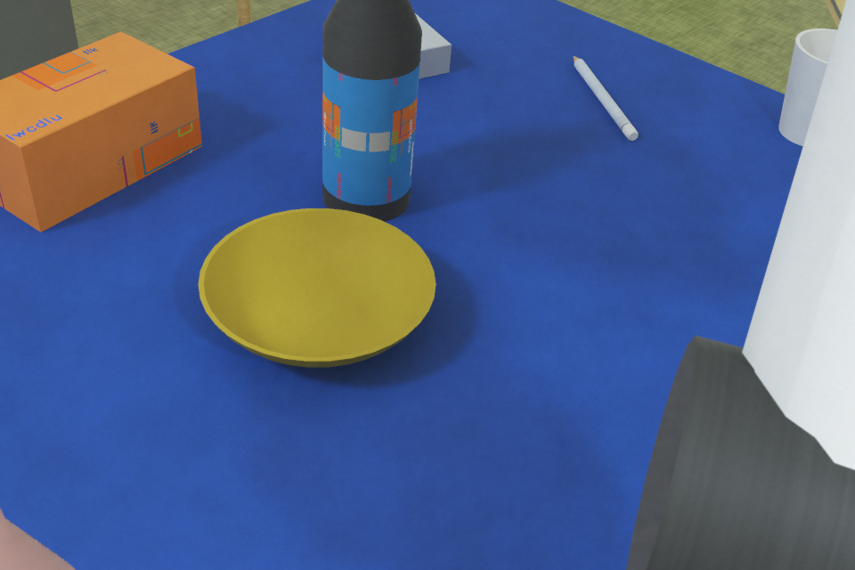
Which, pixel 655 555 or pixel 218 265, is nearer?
pixel 655 555

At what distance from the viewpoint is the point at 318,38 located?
2.783 feet

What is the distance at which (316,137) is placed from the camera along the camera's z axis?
2.385ft

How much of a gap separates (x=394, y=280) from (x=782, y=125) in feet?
1.246

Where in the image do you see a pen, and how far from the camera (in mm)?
[606, 100], 786 mm

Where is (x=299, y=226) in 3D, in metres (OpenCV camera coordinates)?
(-0.080, -0.037, 0.605)

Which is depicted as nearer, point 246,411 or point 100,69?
point 246,411

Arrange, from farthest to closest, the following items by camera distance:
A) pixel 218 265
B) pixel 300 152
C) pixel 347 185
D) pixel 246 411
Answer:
pixel 300 152 → pixel 347 185 → pixel 218 265 → pixel 246 411

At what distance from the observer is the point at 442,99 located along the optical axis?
0.784m

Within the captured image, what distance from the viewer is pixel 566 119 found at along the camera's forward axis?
2.537ft

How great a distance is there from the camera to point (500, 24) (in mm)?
896

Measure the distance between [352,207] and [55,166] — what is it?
0.188m

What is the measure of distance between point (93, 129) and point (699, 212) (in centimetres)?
41.6

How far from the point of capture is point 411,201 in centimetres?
67.3

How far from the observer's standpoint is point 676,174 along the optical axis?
0.724 m

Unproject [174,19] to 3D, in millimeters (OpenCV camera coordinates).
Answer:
(-608, -638, 2322)

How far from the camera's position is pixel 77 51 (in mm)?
668

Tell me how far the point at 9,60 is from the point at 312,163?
56.88 inches

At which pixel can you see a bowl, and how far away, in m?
(317, 287), 0.592 m
